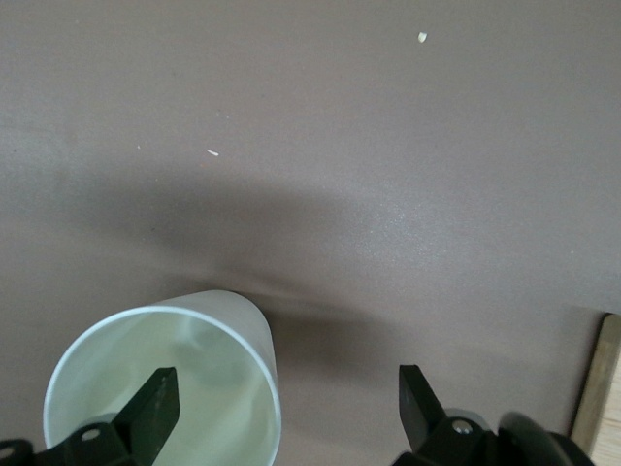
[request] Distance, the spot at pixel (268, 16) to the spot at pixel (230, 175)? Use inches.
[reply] 3.4in
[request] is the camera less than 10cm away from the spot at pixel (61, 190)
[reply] no
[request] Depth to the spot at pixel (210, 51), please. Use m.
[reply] 0.196m
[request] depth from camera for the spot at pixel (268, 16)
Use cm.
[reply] 19.5cm
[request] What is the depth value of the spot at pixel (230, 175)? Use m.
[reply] 0.198m
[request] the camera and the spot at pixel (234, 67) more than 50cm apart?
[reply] no
